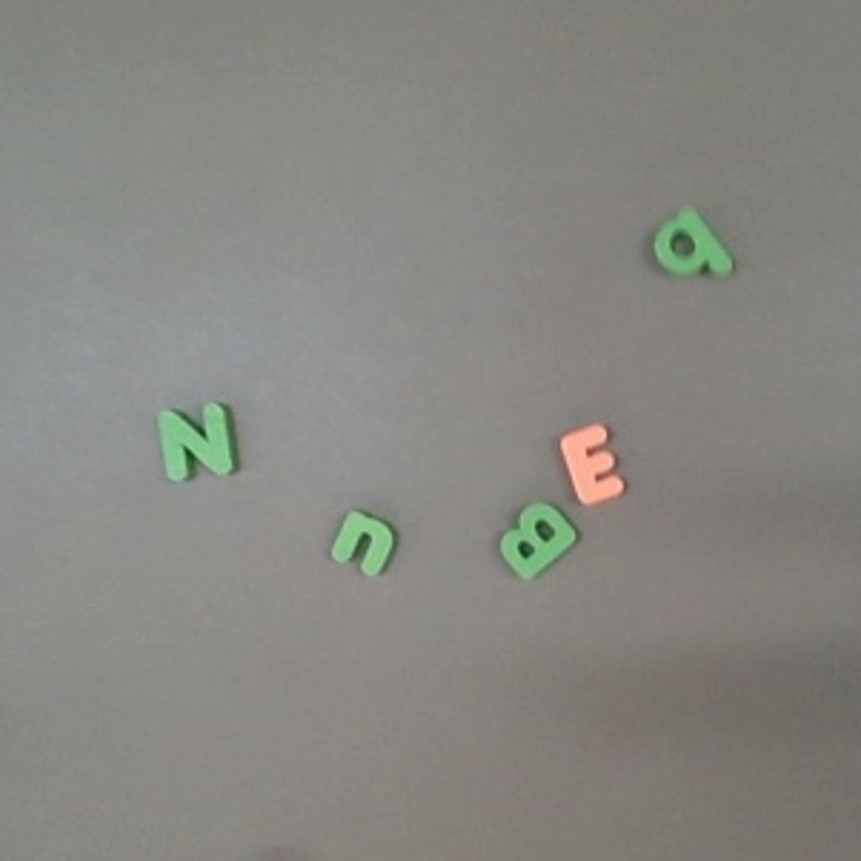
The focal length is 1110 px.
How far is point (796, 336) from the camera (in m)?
0.48
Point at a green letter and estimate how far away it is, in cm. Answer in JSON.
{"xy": [539, 539], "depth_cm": 49.1}
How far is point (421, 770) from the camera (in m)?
0.51
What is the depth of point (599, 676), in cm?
50.0
